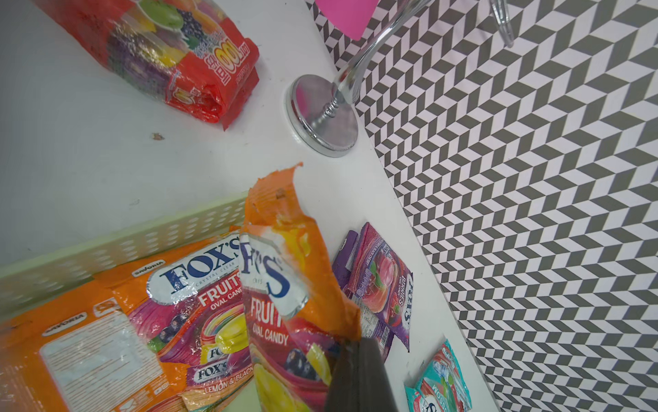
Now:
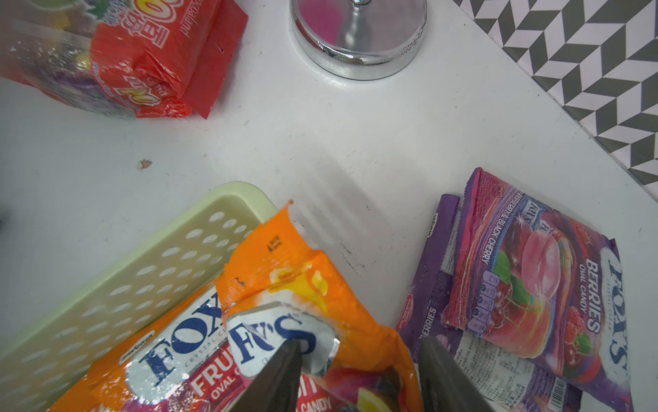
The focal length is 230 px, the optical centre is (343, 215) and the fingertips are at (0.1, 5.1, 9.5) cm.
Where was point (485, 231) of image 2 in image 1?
[368, 251]
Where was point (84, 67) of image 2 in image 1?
[161, 65]
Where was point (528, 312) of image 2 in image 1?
[380, 290]
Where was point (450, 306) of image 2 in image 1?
[350, 282]
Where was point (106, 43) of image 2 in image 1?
[191, 64]
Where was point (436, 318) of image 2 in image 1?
[342, 288]
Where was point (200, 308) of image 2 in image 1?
[210, 251]
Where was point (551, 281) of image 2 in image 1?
[389, 279]
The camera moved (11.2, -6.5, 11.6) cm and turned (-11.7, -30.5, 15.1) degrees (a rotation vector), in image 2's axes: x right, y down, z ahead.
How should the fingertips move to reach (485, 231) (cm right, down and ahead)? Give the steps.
Match in image 1: (368, 251)
Lens distortion: small
Without the rotation = (368, 251) rotated by (11.7, 30.5, -15.1) degrees = (517, 177)
Shift in y = 177 - 231 = -54 px
Pixels from centre = 177 - 215 = -38 px
Depth = (focal length * move down - pixels from centre * move ahead) / shift = (230 * (-6.5) - (-38) * 11.6) / (-54) = (-1495 - (-440.8)) / (-54) = -1054.2 / (-54) = 19.5 cm
Right of the camera: about 11.9 cm
Down from the camera: about 1.2 cm
From the fingertips = (right, down, depth) - fingertips = (11.9, 1.2, 19.5) - (0.1, 5.1, 9.5) = (11.8, -3.9, 10.0) cm
Is that point where the fingertips would close? no
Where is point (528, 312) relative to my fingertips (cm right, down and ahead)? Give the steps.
Match in image 1: (380, 290)
Lens distortion: small
Without the rotation = (380, 290) rotated by (11.7, 30.5, -15.1) degrees = (545, 220)
Shift in y = 220 - 312 = -92 px
Pixels from centre = 220 - 215 = 5 px
Depth = (focal length * move down - pixels from centre * move ahead) / shift = (230 * (-6.5) - 5 * 11.6) / (-92) = (-1495 - 58) / (-92) = -1553 / (-92) = 16.9 cm
Right of the camera: about 13.5 cm
Down from the camera: about 6.7 cm
From the fingertips = (right, down, depth) - fingertips = (13.5, 6.7, 16.9) - (0.1, 5.1, 9.5) = (13.4, 1.6, 7.4) cm
Is that point where the fingertips would close? no
